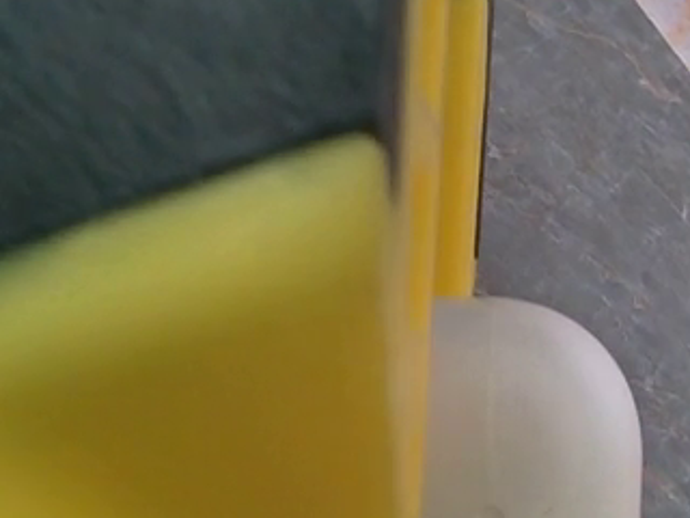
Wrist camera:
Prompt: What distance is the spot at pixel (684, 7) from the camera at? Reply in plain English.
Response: 65.3 cm from the camera.

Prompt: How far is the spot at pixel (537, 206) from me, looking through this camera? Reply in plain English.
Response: 50.1 cm.

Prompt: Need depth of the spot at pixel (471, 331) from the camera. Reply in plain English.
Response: I'd say 7.4 cm.

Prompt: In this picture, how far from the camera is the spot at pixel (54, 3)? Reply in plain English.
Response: Somewhere near 4.7 cm.

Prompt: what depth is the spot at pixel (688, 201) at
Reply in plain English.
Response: Roughly 54.6 cm from the viewpoint.

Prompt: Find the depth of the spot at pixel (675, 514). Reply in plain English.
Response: Looks like 41.0 cm.

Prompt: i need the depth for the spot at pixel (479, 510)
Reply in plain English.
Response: Around 7.0 cm.

